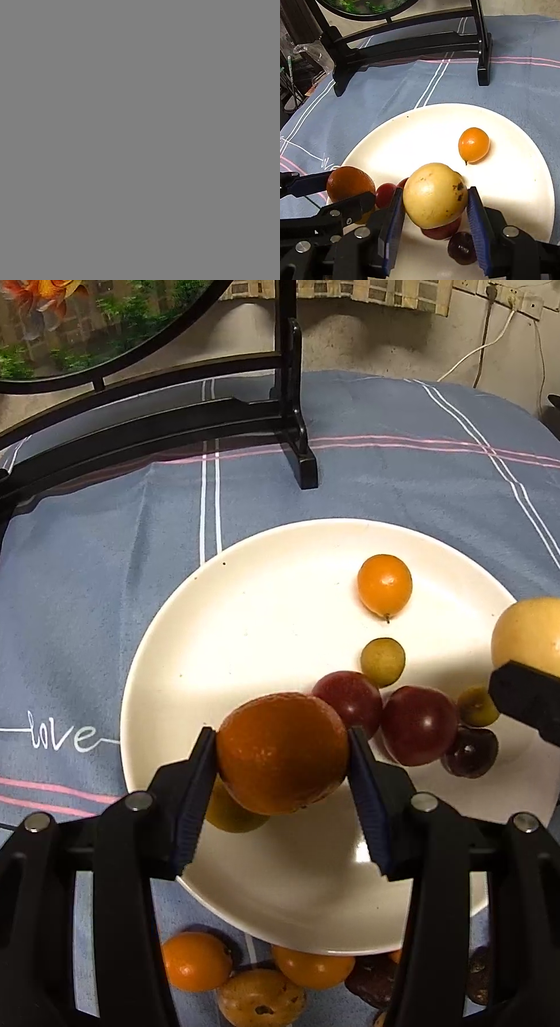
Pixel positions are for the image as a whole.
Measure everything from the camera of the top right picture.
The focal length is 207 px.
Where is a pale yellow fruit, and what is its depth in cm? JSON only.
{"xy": [435, 193], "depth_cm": 9.8}
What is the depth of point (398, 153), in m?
0.274
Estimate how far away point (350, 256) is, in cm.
5.8
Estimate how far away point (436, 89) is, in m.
0.350
